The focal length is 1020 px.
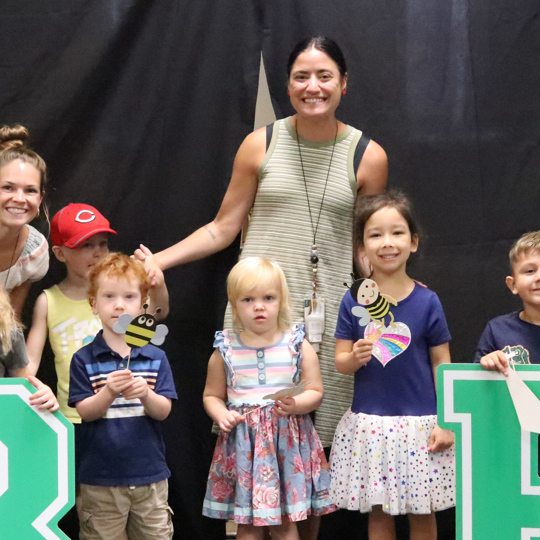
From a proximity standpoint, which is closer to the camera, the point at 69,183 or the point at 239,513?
the point at 239,513

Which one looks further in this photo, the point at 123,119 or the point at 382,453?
the point at 123,119

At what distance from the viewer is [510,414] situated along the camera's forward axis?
225 centimetres

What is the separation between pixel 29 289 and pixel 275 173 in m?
0.75

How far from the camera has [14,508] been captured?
2100mm

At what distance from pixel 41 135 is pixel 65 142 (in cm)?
7

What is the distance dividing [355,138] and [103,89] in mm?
732

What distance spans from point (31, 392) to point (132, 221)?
92cm

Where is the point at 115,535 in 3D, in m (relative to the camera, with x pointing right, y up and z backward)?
(-0.36, -0.62, -2.35)

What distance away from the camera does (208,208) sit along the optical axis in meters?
2.94

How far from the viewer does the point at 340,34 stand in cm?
292

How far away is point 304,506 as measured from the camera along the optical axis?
248 centimetres

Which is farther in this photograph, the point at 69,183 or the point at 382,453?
the point at 69,183

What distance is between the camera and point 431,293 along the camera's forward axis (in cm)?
257

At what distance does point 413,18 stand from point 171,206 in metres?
0.86

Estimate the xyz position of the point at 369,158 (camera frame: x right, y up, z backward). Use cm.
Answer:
(27, 30, -276)

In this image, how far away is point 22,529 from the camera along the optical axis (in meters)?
2.09

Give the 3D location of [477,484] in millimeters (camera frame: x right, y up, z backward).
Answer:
(462, -478, -2259)

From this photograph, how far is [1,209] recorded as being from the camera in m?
2.53

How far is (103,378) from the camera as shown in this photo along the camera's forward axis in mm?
2353

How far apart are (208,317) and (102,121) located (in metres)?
0.64
